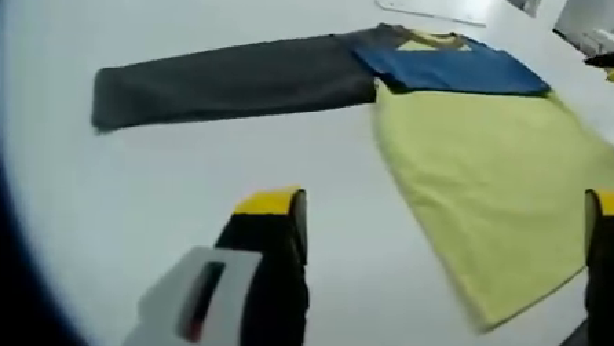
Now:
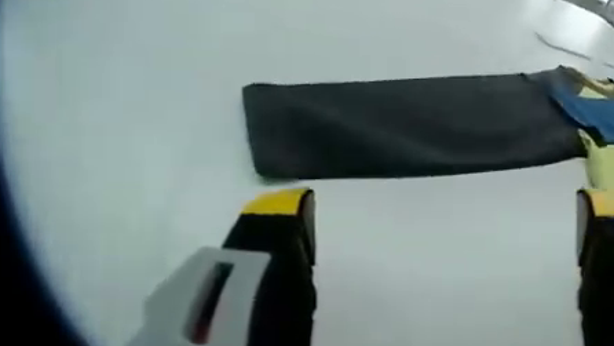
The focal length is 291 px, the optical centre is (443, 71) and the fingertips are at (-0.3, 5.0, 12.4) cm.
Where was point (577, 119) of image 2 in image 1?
[376, 68]
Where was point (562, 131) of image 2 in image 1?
[353, 79]
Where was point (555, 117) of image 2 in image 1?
[354, 68]
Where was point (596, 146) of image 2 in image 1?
[390, 92]
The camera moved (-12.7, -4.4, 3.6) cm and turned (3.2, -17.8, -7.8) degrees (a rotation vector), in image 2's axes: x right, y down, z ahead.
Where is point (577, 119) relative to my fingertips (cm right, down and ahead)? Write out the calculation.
Match in image 1: (376, 68)
Lens distortion: too large to triangulate
Depth by eye ≈ 31.4 cm
Right of the camera ≈ 15.8 cm
Down from the camera ≈ 5.6 cm
From the fingertips = (right, down, depth) - fingertips = (15.8, 5.6, 31.4) - (-0.3, 5.0, 12.4) = (16.1, 0.6, 19.0) cm
Between the fingers? no
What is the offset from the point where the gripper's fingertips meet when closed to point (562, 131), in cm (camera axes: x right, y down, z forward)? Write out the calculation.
Match in image 1: (353, 79)
Lens distortion: too large to triangulate
Depth by eye ≈ 29.1 cm
Right of the camera ≈ 12.9 cm
Down from the camera ≈ 6.5 cm
From the fingertips = (right, down, depth) - fingertips = (12.9, 6.5, 29.1) - (-0.3, 5.0, 12.4) = (13.2, 1.5, 16.7) cm
Between the fingers? no
